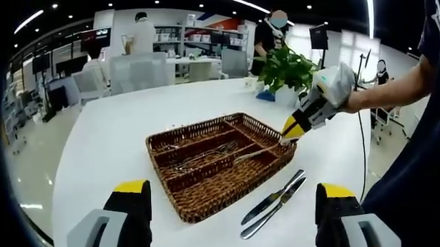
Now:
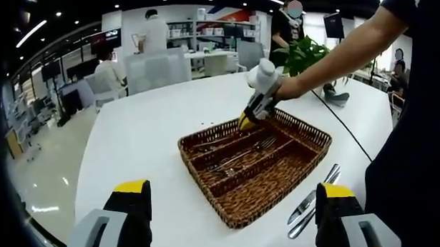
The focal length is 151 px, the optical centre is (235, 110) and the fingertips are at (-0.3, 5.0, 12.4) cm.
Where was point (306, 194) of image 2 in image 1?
[264, 196]
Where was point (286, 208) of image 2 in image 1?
[242, 209]
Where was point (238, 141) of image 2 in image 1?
[201, 142]
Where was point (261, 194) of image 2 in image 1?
[217, 193]
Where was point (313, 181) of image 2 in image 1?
[274, 185]
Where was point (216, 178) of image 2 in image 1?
[176, 174]
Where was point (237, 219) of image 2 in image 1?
[190, 214]
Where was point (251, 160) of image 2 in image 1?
[212, 161]
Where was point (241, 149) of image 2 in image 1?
[205, 150]
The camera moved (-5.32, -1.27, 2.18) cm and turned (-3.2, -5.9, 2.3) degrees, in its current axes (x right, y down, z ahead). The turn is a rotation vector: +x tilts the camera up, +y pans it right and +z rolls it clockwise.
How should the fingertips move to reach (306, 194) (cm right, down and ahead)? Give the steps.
In image 1: (264, 196)
Lens distortion: too large to triangulate
Estimated depth ~ 25.9 cm
Right of the camera ~ 15.0 cm
Down from the camera ~ 17.7 cm
Offset = (right, down, depth) - fingertips = (15.0, 17.7, 25.9) - (-0.3, 5.0, 12.4) = (15.3, 12.7, 13.5) cm
Between the fingers? no
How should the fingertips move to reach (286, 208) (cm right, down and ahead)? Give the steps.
In image 1: (242, 209)
Lens distortion: too large to triangulate
Estimated depth ~ 23.3 cm
Right of the camera ~ 9.8 cm
Down from the camera ~ 18.8 cm
Offset = (right, down, depth) - fingertips = (9.8, 18.8, 23.3) - (-0.3, 5.0, 12.4) = (10.1, 13.8, 10.9) cm
Between the fingers? no
